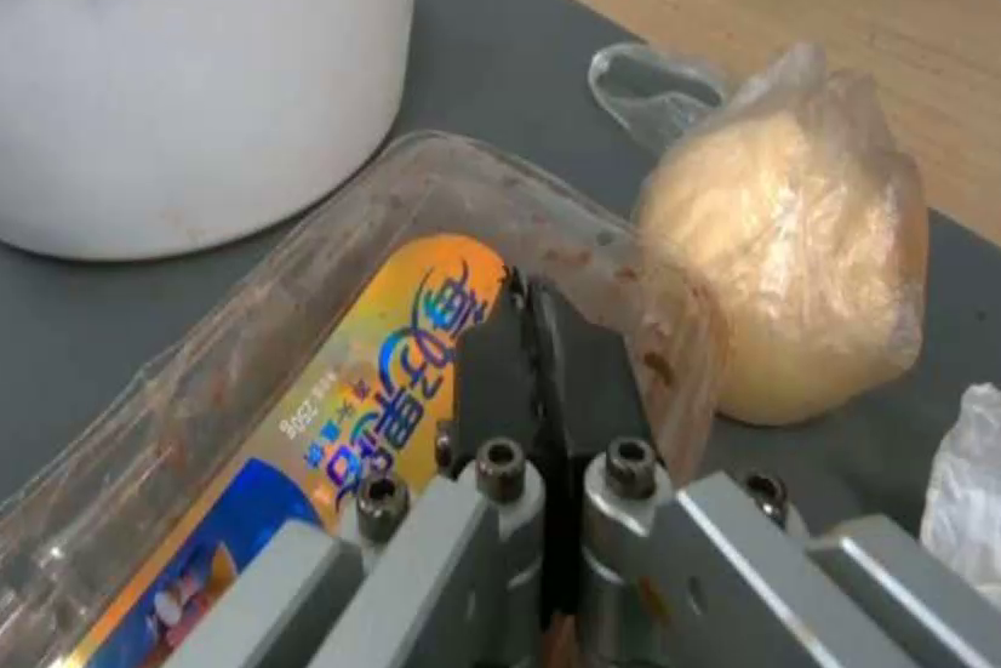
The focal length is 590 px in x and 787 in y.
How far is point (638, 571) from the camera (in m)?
0.09
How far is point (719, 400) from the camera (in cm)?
17.1
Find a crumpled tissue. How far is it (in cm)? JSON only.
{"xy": [997, 483], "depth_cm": 12.7}
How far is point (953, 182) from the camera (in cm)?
26.6
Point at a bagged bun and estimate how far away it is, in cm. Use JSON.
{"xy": [789, 253], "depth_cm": 15.4}
